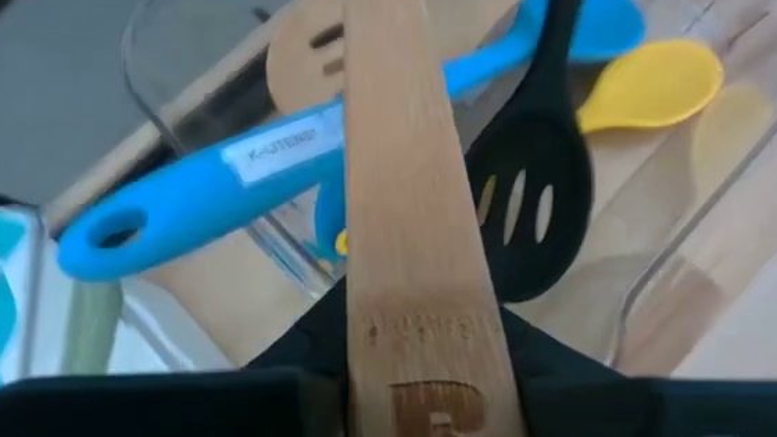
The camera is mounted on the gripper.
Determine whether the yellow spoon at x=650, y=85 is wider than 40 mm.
Yes

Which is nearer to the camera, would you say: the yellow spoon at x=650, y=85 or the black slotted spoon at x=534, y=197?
The black slotted spoon

